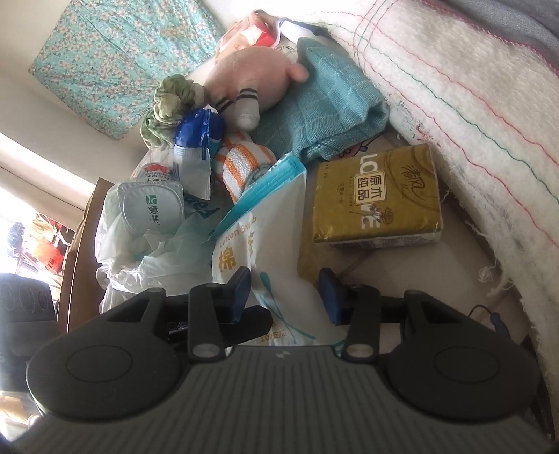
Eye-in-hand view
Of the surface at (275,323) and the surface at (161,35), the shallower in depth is the surface at (275,323).
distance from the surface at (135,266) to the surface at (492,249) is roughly 26 cm
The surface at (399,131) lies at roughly 17 cm from the camera.
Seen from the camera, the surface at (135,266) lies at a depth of 20 cm.
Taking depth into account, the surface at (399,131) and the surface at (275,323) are 15 cm apart.
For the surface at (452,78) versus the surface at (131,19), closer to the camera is the surface at (452,78).
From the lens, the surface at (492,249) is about 11 cm away.
